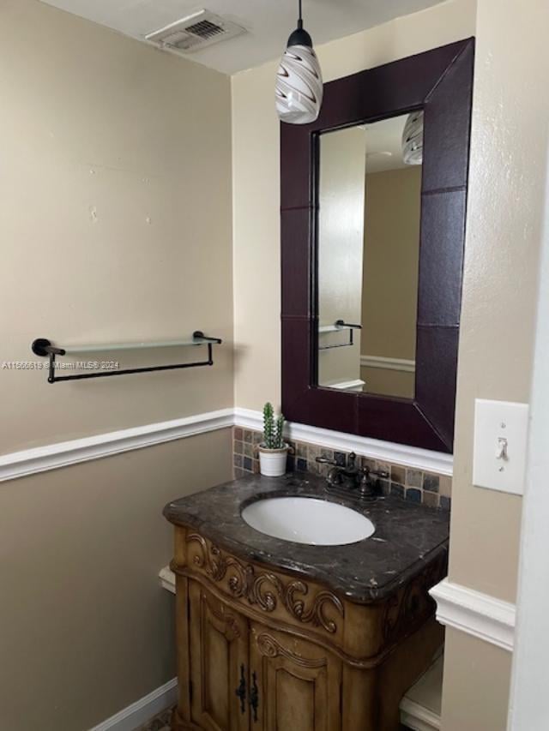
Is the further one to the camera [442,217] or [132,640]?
[132,640]

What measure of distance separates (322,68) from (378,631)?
1581 mm

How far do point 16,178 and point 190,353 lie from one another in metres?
0.76

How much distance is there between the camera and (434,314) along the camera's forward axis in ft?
4.95

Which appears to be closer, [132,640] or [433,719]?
[433,719]

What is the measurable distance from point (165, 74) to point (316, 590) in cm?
157

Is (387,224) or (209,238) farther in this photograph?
(209,238)

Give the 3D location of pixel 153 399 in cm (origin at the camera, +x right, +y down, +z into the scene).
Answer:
(-40, 11, 183)

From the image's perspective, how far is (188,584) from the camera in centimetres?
162

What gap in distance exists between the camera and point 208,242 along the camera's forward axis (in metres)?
1.94

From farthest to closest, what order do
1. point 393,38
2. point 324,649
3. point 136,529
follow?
point 136,529, point 393,38, point 324,649

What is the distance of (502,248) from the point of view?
2.41 feet

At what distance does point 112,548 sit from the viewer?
1.76m

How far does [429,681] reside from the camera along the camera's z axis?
4.58 feet

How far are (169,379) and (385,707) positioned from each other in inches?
44.8

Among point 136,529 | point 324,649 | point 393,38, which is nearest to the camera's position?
point 324,649

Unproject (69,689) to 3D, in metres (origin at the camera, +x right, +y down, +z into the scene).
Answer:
(-0.63, 1.00, 1.70)

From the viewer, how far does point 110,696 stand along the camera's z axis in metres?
1.81

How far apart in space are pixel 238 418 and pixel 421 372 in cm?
79

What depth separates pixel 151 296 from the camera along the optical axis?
5.85 ft

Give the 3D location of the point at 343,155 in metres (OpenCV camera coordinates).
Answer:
(0.22, -0.66, 1.72)

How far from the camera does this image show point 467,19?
1.39 m

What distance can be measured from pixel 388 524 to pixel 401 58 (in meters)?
1.27
